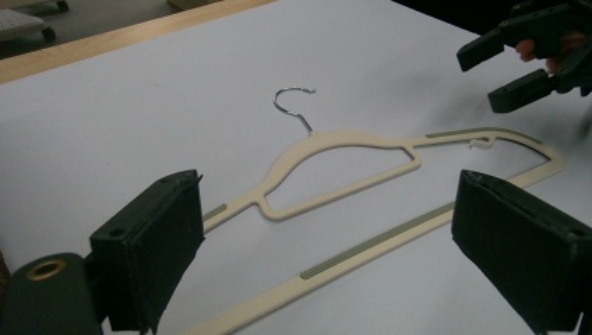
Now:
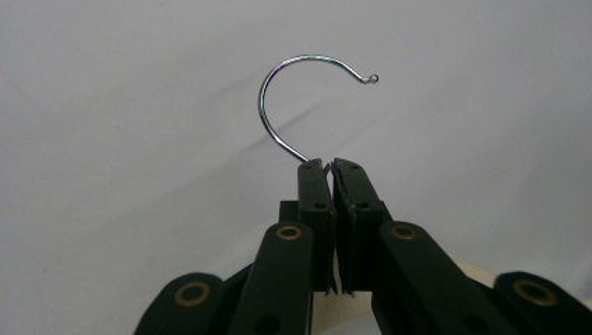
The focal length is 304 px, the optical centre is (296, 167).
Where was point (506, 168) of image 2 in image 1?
[413, 107]
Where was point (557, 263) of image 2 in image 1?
[443, 139]
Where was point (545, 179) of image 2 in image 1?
[435, 110]
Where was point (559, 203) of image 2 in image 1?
[443, 119]
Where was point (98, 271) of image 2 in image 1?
[229, 149]
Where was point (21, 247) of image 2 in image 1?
[198, 143]
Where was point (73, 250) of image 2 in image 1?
[218, 143]
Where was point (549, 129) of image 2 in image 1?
[437, 91]
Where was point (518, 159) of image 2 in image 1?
[420, 104]
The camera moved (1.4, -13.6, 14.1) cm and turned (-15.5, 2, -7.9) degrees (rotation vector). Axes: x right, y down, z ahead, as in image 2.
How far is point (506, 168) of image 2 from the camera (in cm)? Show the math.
Match in image 1: (413, 107)
Lens distortion: small
With the camera's turn undone = (413, 107) rotated by (15.5, -2, 7.9) degrees = (424, 34)
Disparity in y = 34 - 168 = -134 px
Pixels from centre = 34 - 167 = -133 px
Depth = (focal length * move down - pixels from centre * move ahead) / disparity = (304 * (-13.6) - (-133) * 14.1) / (-134) = (-4134.4 - (-1875.3)) / (-134) = -2259.1 / (-134) = 16.9 cm
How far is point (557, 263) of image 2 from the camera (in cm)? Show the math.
Match in image 1: (443, 139)
Lens distortion: small
With the camera's turn undone = (443, 139) rotated by (15.5, -2, 7.9) degrees = (446, 75)
Disparity in y = 75 - 263 = -188 px
Pixels from centre = 75 - 167 = -92 px
Depth = (focal length * move down - pixels from centre * move ahead) / disparity = (304 * (-13.6) - (-92) * 14.1) / (-188) = (-4134.4 - (-1297.2)) / (-188) = -2837.2 / (-188) = 15.1 cm
